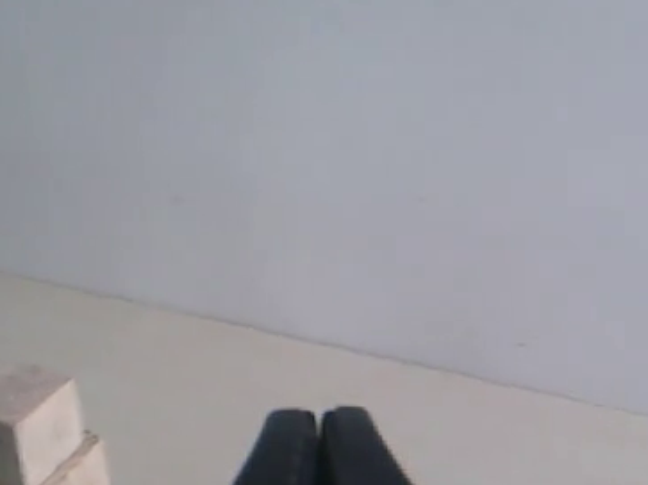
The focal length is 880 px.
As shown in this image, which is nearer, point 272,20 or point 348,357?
point 272,20

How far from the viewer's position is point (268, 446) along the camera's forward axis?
4.02 inches

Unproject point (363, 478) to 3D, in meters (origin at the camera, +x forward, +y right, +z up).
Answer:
(0.094, 0.004, -0.025)

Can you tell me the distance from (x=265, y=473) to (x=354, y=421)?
1.7 centimetres

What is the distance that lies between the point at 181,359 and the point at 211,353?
28 mm

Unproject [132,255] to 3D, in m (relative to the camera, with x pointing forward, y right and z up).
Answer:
(0.878, -0.191, -0.013)

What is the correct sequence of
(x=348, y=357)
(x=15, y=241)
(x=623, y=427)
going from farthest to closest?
(x=15, y=241) > (x=348, y=357) > (x=623, y=427)

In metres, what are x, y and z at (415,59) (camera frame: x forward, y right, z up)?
(0.673, 0.070, 0.140)

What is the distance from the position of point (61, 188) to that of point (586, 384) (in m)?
0.528

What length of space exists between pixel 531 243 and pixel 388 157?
0.133 metres

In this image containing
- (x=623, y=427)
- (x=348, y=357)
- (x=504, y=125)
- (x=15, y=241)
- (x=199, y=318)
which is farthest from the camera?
(x=15, y=241)

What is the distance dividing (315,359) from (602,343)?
0.246m

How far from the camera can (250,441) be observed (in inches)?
27.71

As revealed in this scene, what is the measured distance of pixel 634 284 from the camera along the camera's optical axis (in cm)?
68.9

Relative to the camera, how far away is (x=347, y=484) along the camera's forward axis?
0.094 meters

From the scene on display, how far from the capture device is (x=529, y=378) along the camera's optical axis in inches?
30.16

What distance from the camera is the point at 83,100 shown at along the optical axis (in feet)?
2.678

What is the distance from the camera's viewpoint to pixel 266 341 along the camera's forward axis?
32.38 inches

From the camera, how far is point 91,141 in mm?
833

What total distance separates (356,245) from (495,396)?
174 mm

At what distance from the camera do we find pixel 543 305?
2.390 ft

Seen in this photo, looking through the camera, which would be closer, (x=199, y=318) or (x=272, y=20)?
(x=272, y=20)

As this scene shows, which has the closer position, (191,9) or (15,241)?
(191,9)
